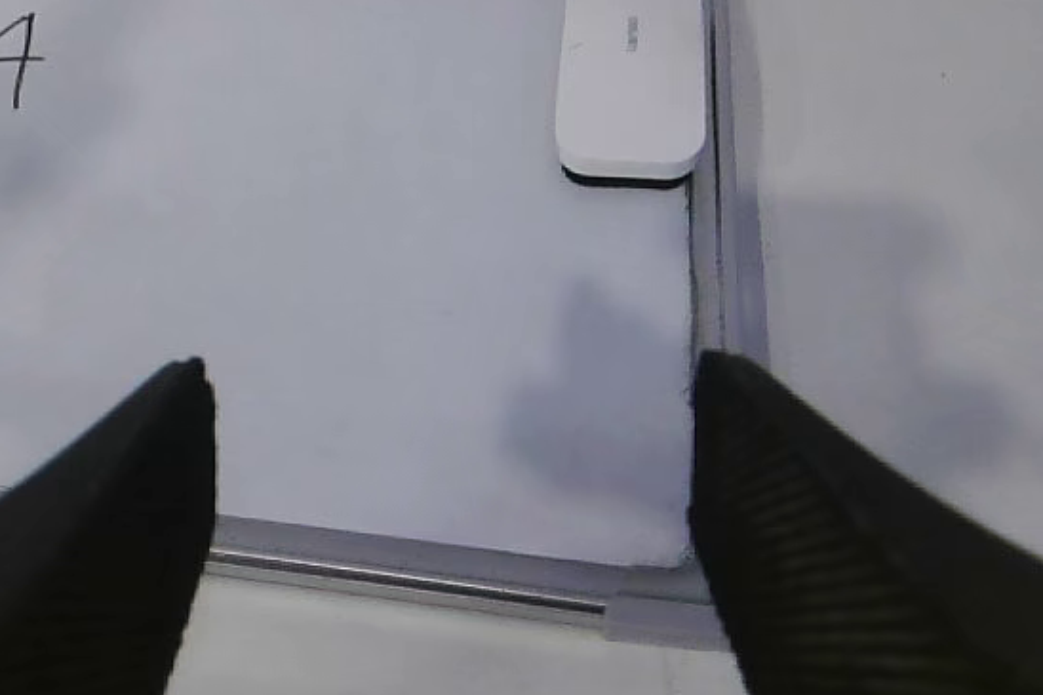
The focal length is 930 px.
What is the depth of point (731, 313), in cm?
36.9
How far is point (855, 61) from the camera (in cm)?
44.9
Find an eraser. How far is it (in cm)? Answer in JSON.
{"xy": [630, 90], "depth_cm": 40.5}
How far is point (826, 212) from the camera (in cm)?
39.7
